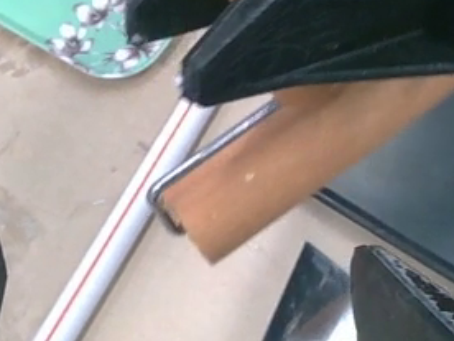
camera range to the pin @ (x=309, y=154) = 218 mm.
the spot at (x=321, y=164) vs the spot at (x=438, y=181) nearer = The spot at (x=321, y=164).
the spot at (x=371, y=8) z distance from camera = 167 mm.
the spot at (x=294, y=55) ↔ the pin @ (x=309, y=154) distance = 60 mm.
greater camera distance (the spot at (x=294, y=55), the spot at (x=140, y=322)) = The spot at (x=140, y=322).
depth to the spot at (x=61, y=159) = 541 mm.
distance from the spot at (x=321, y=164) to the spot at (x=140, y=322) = 314 mm.
